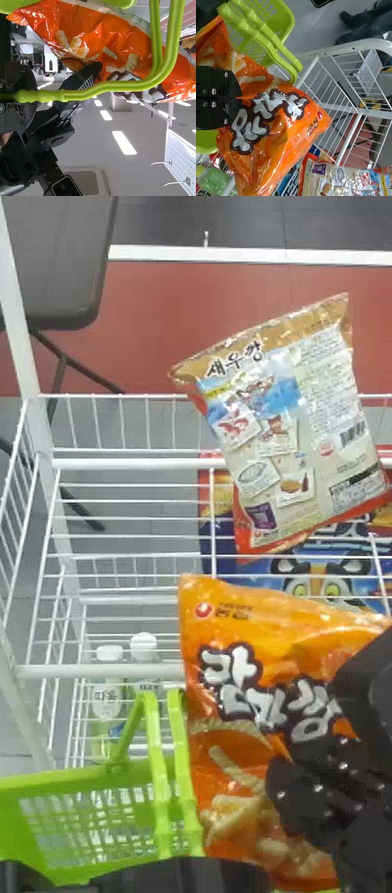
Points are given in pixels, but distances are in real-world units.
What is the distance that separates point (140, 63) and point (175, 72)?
1.31 inches

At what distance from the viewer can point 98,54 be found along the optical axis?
0.544 feet

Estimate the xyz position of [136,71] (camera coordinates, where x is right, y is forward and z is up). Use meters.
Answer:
(0.038, 0.158, 0.026)

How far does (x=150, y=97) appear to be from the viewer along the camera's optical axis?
6.71 inches

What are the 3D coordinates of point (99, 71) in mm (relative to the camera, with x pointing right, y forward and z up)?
(1, 177, 29)

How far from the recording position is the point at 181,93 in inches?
6.35

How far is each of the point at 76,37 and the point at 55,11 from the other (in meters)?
0.03

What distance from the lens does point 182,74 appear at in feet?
0.50

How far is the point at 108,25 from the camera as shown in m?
0.15

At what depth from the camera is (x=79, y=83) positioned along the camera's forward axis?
0.584 feet

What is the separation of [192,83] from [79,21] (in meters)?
0.12

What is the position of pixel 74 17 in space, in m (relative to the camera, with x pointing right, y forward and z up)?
(-0.022, 0.147, 0.075)

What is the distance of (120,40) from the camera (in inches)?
6.00

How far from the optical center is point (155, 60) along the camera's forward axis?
0.14 meters

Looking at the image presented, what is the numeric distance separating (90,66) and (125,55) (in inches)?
1.60

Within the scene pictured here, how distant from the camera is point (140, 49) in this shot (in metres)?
0.15

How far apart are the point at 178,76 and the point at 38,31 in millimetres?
140

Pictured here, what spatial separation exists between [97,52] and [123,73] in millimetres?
34
